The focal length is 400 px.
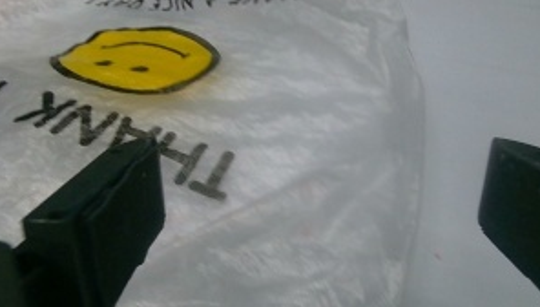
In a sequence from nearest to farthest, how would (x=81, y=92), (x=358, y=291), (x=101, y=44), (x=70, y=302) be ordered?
(x=70, y=302), (x=358, y=291), (x=81, y=92), (x=101, y=44)

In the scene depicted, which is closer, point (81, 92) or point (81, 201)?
point (81, 201)

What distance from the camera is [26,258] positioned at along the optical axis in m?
0.064

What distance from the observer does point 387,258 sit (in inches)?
6.42

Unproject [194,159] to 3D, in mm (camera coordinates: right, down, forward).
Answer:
(-39, 3, 211)

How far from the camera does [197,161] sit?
210 millimetres

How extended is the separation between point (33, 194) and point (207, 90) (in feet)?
0.361

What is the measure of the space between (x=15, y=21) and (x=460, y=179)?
369 millimetres

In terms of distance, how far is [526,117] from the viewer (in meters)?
0.222

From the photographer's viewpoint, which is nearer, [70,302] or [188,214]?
[70,302]

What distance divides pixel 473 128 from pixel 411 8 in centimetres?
14.6

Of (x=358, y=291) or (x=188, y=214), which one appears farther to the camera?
(x=188, y=214)

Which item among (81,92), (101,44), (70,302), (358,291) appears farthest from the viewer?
(101,44)

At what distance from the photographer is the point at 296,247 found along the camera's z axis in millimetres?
166

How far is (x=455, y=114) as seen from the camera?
0.742 feet

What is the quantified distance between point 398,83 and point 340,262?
0.128 metres

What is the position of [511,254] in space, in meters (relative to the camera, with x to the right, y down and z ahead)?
(0.052, 0.022, 0.083)

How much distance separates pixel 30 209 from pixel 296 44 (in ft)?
0.618

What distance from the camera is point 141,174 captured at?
8.5cm

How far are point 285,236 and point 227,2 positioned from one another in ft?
0.742

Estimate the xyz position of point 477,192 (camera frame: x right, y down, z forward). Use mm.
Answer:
(101, 19, 187)

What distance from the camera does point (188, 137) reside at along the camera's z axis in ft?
0.732

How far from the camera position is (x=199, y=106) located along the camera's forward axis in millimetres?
242
